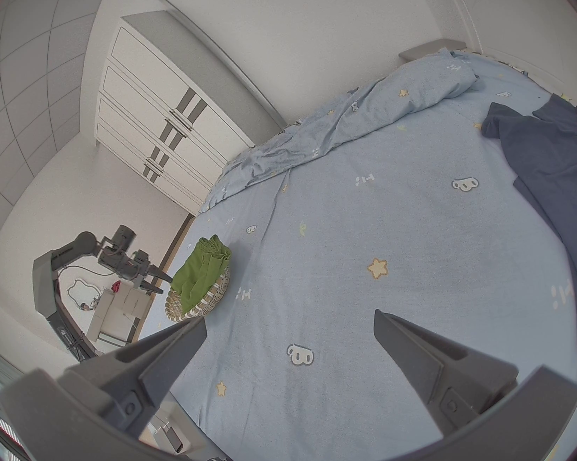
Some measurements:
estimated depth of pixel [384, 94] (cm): 49.5
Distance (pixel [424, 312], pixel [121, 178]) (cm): 330.6
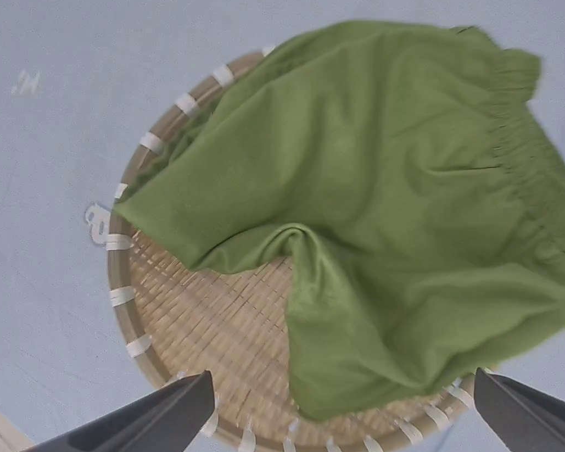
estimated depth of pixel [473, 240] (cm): 15.4
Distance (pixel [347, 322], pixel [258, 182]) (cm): 8.8
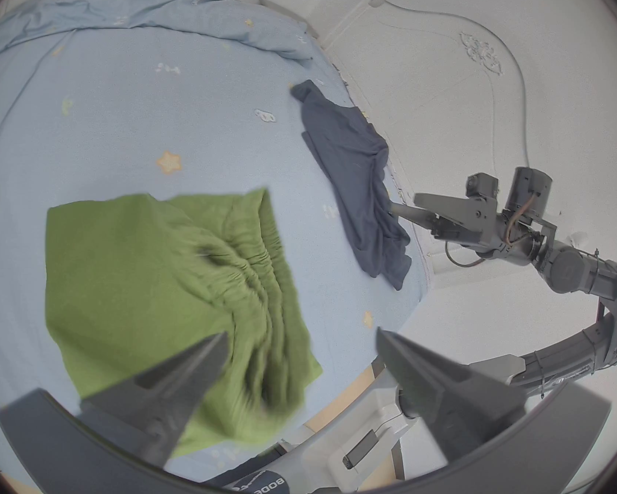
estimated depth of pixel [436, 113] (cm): 52.3
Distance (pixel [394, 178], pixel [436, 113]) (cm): 30.0
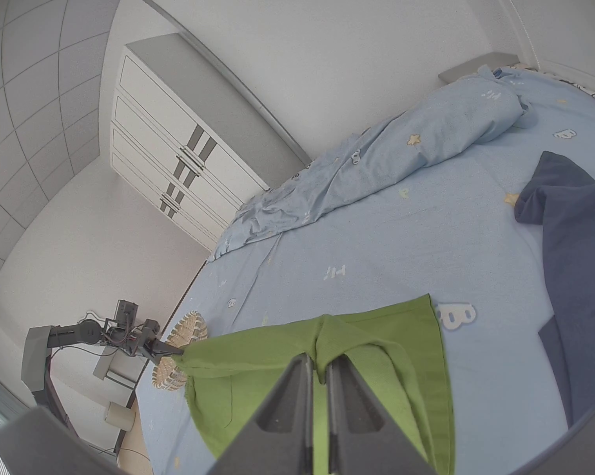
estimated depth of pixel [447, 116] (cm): 35.8
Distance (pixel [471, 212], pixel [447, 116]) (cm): 27.5
